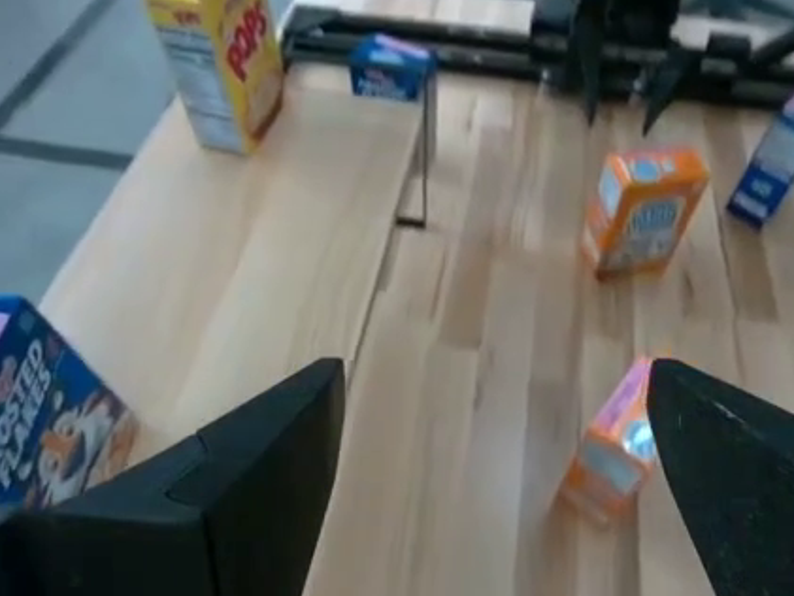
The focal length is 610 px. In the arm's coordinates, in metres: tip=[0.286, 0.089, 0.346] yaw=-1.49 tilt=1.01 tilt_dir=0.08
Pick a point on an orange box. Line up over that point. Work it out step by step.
Orange box: at (610, 468)
Where the gripper would land: below the image
Error right in the image ≈ 0.086 m
Error up in the image ≈ 0.087 m
Image right, in the arm's axes = (cos(yaw), sin(yaw)) = (cos(-1.49), sin(-1.49)) = (0.081, -0.997)
Image up, in the arm's axes = (-sin(yaw), cos(yaw)) = (0.997, 0.081)
Move = error right * image right + error up * image up = 0.086 * (0.081, -0.997) + 0.087 * (0.997, 0.081) = (0.094, -0.079) m
Target = tip + move = (0.286, 0.089) + (0.094, -0.079) = (0.380, 0.010) m
Distance to move = sqrt(0.094^2 + (-0.079)^2) = 0.123 m
Lined up before the move (within 0.02 m)? 0.123 >= 0.02, so no
